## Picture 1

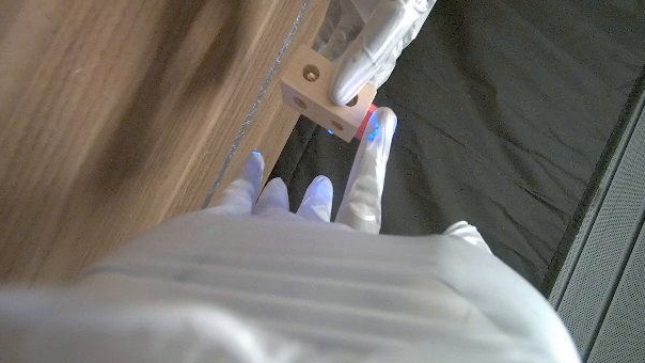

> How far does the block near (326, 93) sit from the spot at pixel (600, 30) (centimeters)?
97.3 centimetres
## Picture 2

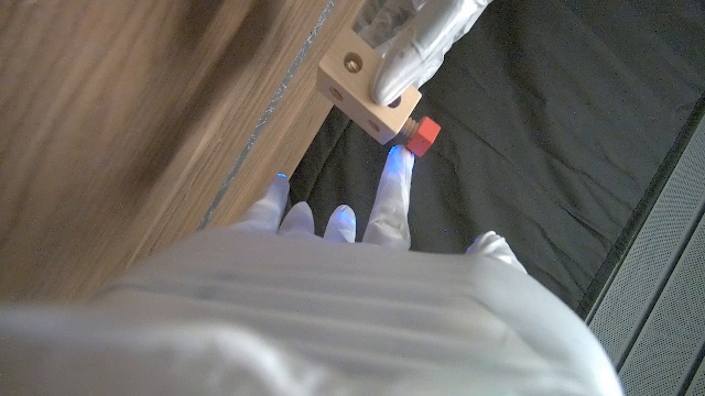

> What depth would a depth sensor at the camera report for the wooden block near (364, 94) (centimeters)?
12.5 centimetres
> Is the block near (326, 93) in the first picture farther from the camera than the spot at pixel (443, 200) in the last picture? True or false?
false
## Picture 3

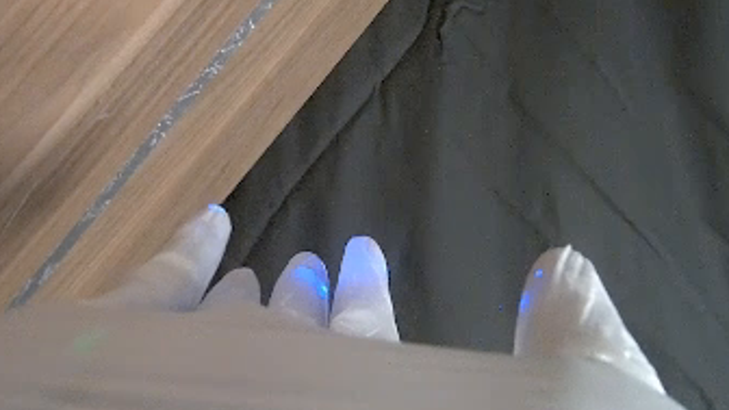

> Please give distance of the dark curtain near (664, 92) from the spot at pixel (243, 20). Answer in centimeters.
57.8 centimetres
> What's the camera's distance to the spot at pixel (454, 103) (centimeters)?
61.3 centimetres
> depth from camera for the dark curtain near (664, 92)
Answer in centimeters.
66.2 centimetres
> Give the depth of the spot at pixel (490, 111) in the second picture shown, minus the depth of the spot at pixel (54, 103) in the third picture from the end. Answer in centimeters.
46.4 centimetres
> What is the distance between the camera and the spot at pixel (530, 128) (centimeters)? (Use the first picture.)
63.9 centimetres
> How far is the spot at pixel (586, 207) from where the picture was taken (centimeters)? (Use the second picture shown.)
62.1 centimetres
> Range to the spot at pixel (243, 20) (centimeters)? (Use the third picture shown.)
30.4 centimetres
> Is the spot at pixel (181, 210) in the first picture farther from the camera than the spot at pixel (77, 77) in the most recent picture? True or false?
true
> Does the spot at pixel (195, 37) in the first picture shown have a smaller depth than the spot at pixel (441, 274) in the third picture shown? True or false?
true
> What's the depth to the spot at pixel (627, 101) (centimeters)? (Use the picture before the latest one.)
62.0 centimetres
